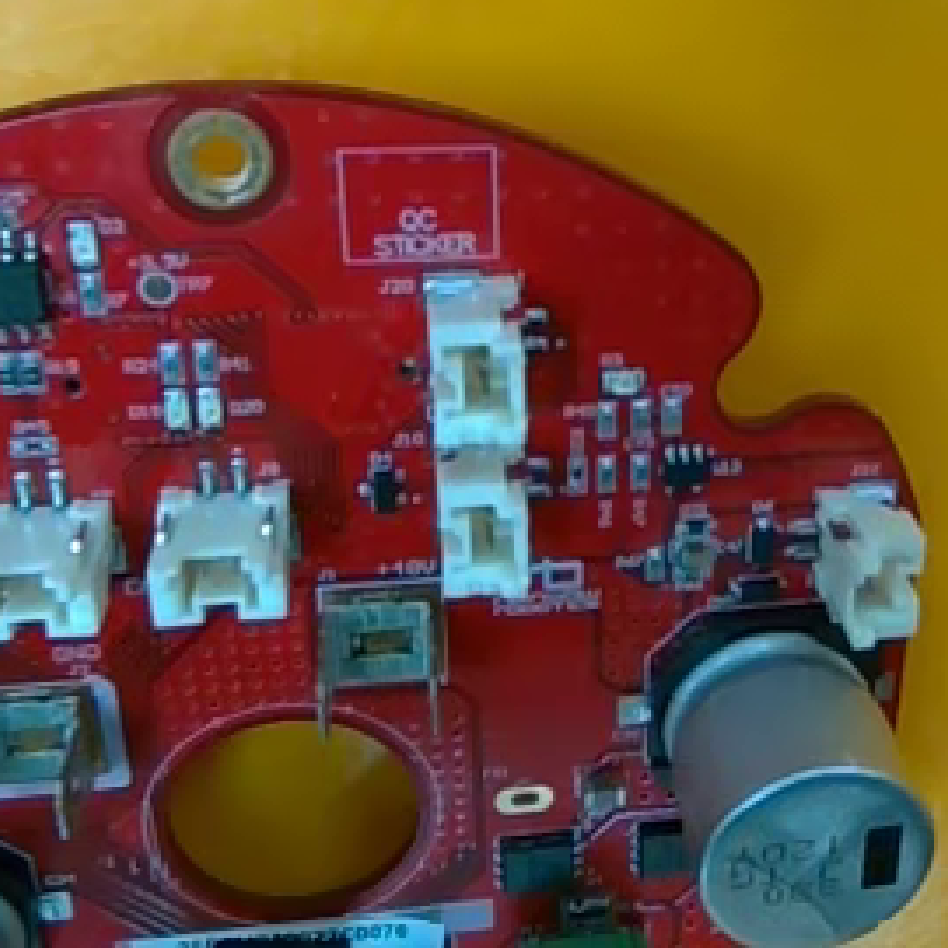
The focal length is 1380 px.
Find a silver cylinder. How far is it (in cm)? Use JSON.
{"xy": [795, 799], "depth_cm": 8.7}
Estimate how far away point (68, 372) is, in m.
0.084
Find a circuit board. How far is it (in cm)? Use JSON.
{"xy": [134, 442], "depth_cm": 8.6}
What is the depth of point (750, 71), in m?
0.100
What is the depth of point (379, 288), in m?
0.085
